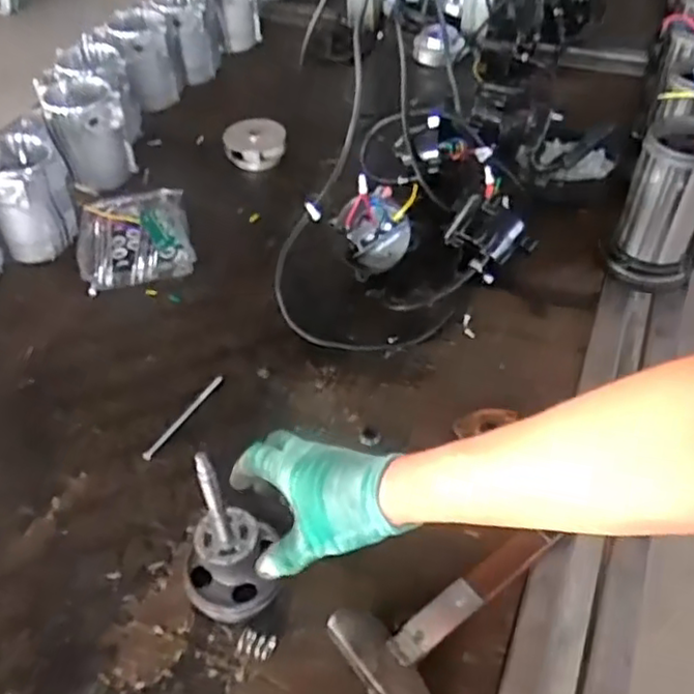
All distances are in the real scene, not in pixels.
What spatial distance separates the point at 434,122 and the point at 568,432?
64.4 centimetres

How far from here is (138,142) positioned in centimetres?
109.9

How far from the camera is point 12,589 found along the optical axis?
611 mm

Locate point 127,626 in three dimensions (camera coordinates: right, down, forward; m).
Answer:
(-0.188, 0.239, 0.592)

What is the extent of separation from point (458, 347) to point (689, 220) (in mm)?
298

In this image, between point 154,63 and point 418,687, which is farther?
point 154,63

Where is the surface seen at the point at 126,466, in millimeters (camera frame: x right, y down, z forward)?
(-223, 121, 700)

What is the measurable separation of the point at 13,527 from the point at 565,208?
76.4 cm

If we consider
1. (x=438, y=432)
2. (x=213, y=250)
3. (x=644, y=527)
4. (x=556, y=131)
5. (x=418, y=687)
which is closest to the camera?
(x=644, y=527)

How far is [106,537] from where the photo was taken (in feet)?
2.12

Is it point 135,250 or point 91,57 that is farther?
point 91,57

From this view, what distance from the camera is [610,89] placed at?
3.619 ft

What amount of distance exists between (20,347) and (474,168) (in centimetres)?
64.1

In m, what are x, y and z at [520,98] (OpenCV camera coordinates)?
(0.262, -0.375, 1.044)

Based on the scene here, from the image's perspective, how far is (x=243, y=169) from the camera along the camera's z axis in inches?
42.09

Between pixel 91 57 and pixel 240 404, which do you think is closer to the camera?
pixel 240 404

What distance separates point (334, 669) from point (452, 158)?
2.278ft

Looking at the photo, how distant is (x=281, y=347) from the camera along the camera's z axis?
0.81m

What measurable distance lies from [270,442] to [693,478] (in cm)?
32.2

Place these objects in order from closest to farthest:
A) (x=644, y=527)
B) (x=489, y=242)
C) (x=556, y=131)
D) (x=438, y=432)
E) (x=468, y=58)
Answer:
(x=644, y=527), (x=438, y=432), (x=489, y=242), (x=556, y=131), (x=468, y=58)

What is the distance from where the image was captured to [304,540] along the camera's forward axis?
1.722 feet

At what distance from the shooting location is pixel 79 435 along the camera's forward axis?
728 mm

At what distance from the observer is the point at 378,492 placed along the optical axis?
48.7 cm
